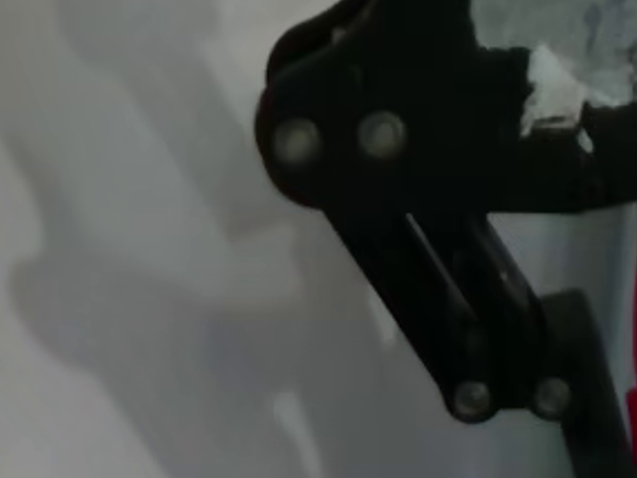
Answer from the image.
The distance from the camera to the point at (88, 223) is 22.0 centimeters.
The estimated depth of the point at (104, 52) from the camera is 22.6 centimeters.
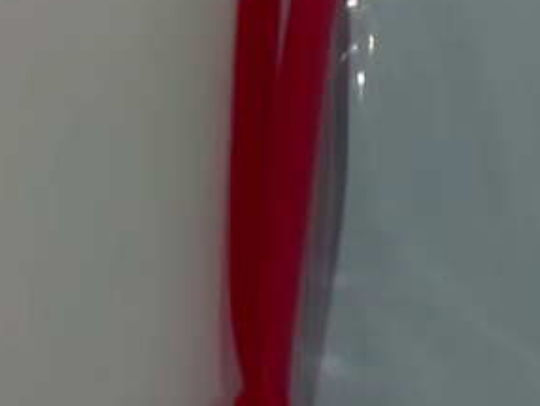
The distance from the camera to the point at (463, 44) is 20.8 centimeters.
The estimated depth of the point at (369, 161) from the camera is 19.8 centimeters.
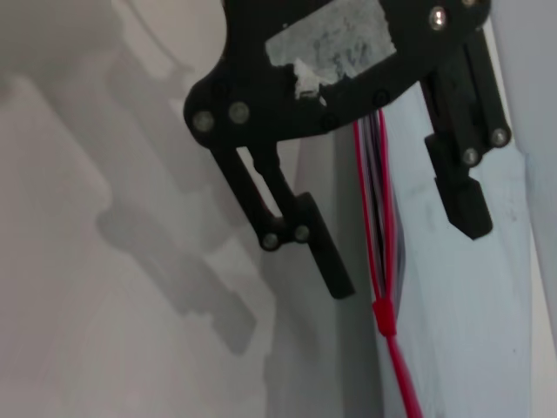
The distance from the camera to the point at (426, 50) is 16.4 centimeters.
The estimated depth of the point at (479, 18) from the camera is 15.9 centimeters.
